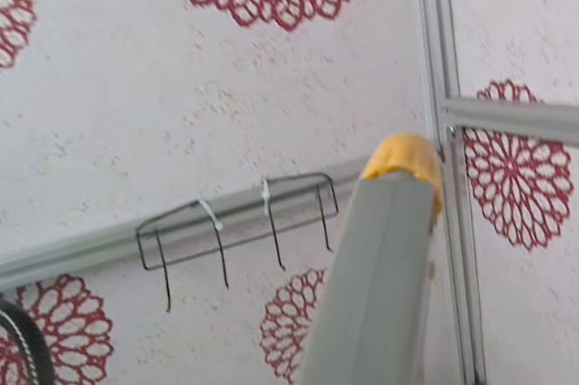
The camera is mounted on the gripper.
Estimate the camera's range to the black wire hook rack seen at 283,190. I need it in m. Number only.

0.706

